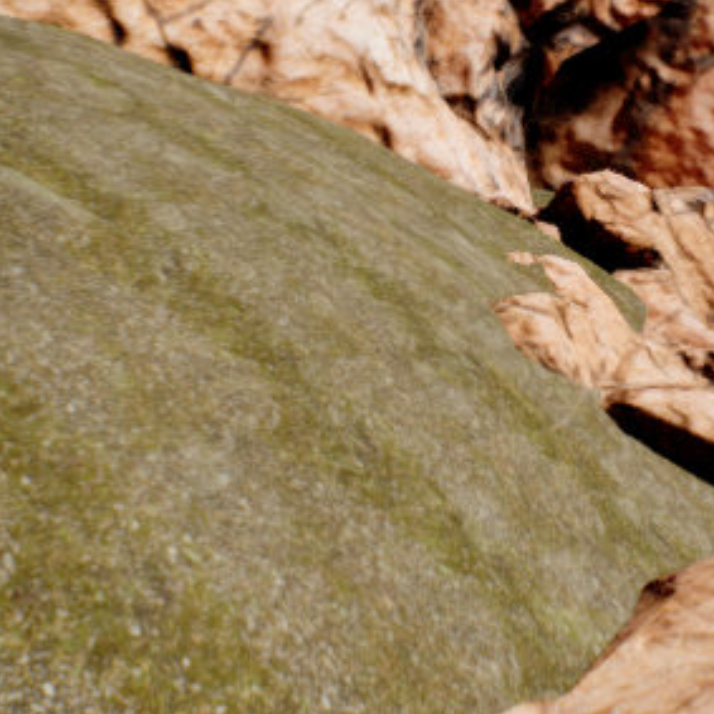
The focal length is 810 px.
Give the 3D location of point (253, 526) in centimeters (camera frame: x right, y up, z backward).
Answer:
(-84, -147, -812)

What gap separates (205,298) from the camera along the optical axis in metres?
10.6

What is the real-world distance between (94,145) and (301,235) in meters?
3.27

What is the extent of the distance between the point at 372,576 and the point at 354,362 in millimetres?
3331

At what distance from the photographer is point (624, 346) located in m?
14.9

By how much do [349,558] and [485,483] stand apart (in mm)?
2456

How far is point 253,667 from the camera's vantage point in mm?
7094

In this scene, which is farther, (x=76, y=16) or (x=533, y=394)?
(x=76, y=16)

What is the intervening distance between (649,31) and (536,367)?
82.7ft

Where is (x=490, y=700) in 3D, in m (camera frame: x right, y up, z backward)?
(1.27, -3.00, -7.71)

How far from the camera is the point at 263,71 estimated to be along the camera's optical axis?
906 inches

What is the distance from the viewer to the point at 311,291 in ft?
38.4

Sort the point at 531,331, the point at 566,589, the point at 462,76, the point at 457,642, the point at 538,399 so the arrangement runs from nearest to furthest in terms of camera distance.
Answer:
the point at 457,642 < the point at 566,589 < the point at 538,399 < the point at 531,331 < the point at 462,76

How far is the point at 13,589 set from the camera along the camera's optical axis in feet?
22.4

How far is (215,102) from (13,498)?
12.3m

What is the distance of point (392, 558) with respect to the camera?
8468mm

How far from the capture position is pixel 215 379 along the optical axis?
9505mm

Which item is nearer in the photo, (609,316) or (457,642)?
(457,642)

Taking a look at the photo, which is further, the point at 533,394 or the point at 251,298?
the point at 533,394

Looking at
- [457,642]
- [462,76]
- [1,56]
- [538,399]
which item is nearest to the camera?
[457,642]

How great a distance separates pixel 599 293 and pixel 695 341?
8.58 ft

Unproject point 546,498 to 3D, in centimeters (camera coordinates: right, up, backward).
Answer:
(245, -176, -1040)

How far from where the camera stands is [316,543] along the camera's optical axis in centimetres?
822
